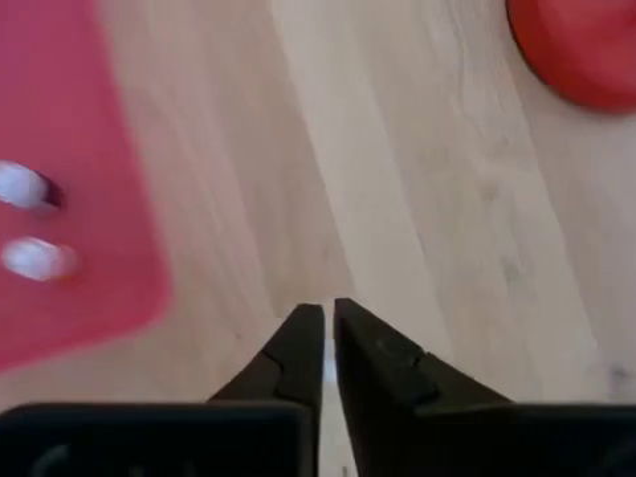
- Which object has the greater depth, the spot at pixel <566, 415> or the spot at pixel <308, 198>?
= spot at pixel <308, 198>
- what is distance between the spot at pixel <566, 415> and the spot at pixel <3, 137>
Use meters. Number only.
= 0.257
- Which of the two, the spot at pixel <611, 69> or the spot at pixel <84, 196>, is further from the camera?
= spot at pixel <611, 69>
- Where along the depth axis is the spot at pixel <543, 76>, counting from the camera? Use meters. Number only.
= 0.279
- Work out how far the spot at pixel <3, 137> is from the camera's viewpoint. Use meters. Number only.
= 0.206
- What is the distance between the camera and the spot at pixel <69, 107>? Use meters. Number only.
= 0.215
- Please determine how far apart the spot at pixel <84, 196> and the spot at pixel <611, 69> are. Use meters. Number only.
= 0.308
